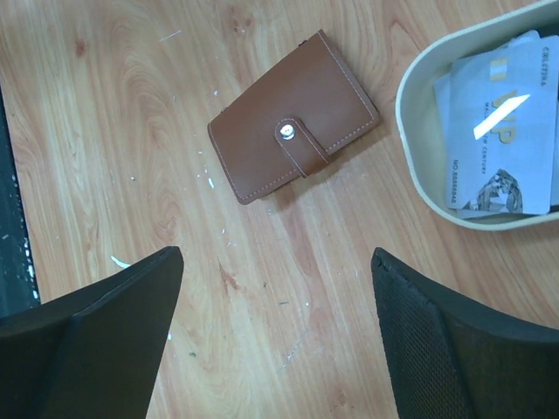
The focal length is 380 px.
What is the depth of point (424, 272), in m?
0.231
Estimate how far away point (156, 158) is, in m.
0.311
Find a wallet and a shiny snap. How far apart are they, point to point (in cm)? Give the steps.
Wallet: pixel (305, 111), depth ≈ 24.2 cm
Shiny snap: pixel (286, 131), depth ≈ 24.1 cm
Difference across the image ≈ 1.8 cm
Depth difference = 24.2 - 24.1 = 0.1 cm
Straight-line distance = √(difference across the image² + depth difference²) = √(1.8² + 0.1²) = 1.8 cm
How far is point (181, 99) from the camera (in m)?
0.305
